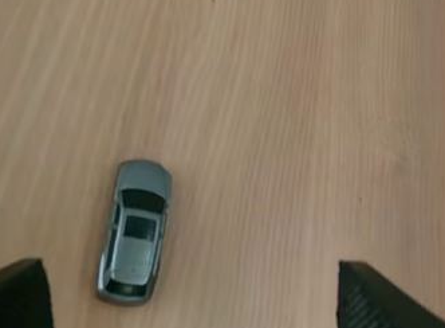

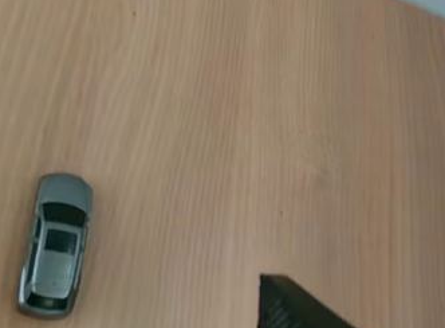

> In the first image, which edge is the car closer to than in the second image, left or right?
right
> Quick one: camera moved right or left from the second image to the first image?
left
